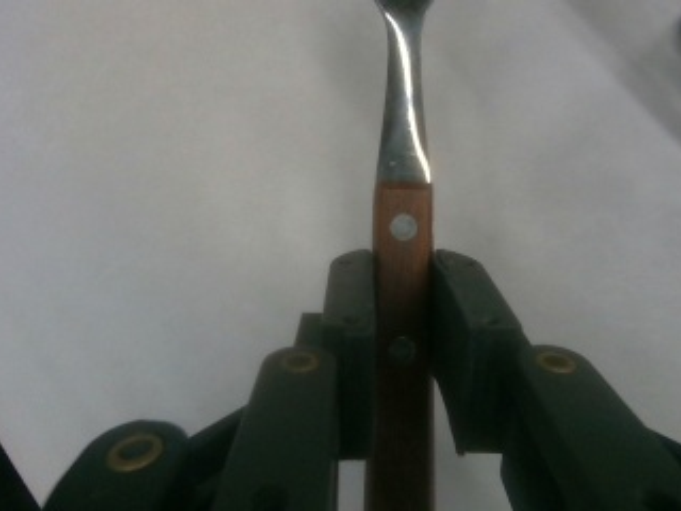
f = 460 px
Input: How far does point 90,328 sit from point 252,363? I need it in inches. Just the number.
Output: 2.0
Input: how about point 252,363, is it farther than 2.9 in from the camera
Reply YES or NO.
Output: YES
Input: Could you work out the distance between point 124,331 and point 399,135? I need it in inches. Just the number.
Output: 4.2
